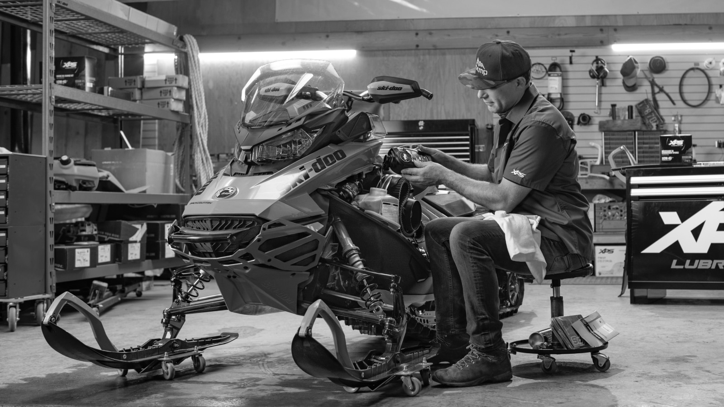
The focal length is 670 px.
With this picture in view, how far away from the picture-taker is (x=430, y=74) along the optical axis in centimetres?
754

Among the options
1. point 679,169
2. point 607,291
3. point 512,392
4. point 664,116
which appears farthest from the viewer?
point 664,116

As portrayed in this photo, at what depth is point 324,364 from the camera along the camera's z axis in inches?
83.0

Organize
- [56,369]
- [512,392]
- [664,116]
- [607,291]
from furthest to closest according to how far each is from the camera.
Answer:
[664,116] → [607,291] → [56,369] → [512,392]

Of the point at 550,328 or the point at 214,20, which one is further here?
the point at 214,20

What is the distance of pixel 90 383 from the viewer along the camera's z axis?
2.69 meters

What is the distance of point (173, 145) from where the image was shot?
7.04m

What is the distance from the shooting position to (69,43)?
21.0 feet

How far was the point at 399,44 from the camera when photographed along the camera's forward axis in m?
7.51

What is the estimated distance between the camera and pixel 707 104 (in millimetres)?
7023

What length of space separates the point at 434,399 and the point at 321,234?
73cm

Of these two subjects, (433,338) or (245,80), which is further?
(245,80)

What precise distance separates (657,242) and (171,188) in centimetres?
393

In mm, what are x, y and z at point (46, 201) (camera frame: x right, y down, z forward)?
(-2004, -16, 4277)

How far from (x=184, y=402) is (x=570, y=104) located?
19.4ft

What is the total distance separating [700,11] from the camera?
23.1 feet

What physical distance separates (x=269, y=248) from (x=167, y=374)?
77 cm

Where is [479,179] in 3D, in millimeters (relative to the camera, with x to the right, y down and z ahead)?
(536, -110, 3064)

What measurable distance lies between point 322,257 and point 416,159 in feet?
1.79

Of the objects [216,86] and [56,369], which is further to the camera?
[216,86]

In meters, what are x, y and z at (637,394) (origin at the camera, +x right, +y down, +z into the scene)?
(0.98, 0.68, 2.39)

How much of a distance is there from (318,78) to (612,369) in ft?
5.61

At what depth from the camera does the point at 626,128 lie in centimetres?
696
